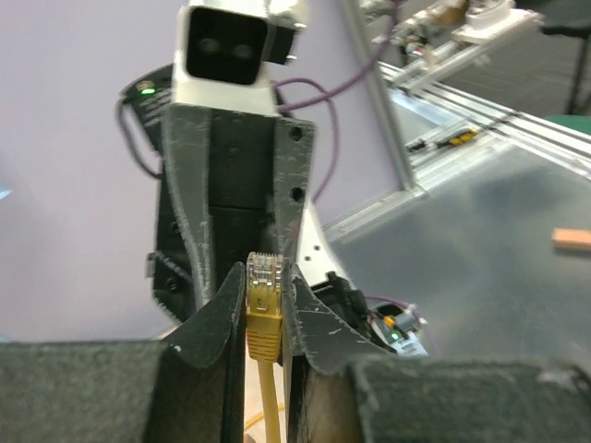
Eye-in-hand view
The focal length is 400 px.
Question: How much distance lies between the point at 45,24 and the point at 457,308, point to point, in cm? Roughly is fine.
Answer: 74 cm.

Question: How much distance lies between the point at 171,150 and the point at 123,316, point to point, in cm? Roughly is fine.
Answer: 79 cm.

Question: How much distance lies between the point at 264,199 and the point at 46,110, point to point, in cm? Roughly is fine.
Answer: 60 cm.

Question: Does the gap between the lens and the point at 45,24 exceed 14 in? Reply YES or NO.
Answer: YES.

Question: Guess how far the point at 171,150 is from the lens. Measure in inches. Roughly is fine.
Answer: 7 in.

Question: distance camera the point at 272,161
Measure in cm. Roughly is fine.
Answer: 21 cm.

